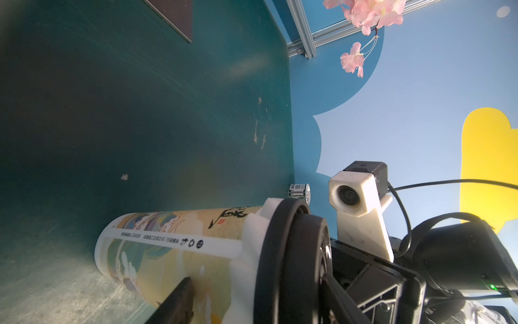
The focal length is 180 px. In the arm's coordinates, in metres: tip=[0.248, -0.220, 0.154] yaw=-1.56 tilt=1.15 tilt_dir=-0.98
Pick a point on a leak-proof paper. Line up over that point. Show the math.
Leak-proof paper: pixel (252, 227)
Spot straight below the gripper: (115, 233)
Offset right in the picture ~ -0.010 m, after correcting for the viewing angle (in raw pixels, the point is right of the landing spot)
Offset up in the picture ~ 0.024 m
Picture right, in the arm's axes = (cos(yaw), sin(yaw)) = (cos(-1.56), sin(-1.56)) = (0.011, -1.000)
Picture up, in the arm's axes = (-sin(yaw), cos(yaw)) = (1.000, 0.011)
Move = offset right * picture right + offset up * picture up = -0.010 * (0.011, -1.000) + 0.024 * (1.000, 0.011) = (0.024, 0.010) m
Goal = tip + move = (0.248, -0.220) + (0.024, 0.010) = (0.272, -0.210) m
Distance to move = sqrt(0.024**2 + 0.010**2) = 0.026 m
Lined up already (within 0.02 m)? 0.026 >= 0.02, so no
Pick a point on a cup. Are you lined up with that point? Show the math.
Cup: pixel (167, 253)
Spot straight below the gripper: (115, 233)
Offset right in the picture ~ -0.017 m, after correcting for the viewing angle (in raw pixels, the point is right of the landing spot)
Offset up in the picture ~ 0.006 m, after correcting for the viewing angle (in raw pixels, the point is below the landing spot)
Picture right, in the arm's axes = (cos(yaw), sin(yaw)) = (cos(-1.56), sin(-1.56)) = (0.011, -1.000)
Picture up, in the arm's axes = (-sin(yaw), cos(yaw)) = (1.000, 0.011)
Move = offset right * picture right + offset up * picture up = -0.017 * (0.011, -1.000) + 0.006 * (1.000, 0.011) = (0.006, 0.017) m
Goal = tip + move = (0.248, -0.220) + (0.006, 0.017) = (0.254, -0.203) m
Distance to move = sqrt(0.006**2 + 0.017**2) = 0.018 m
Lined up (within 0.02 m)? 0.018 < 0.02, so yes
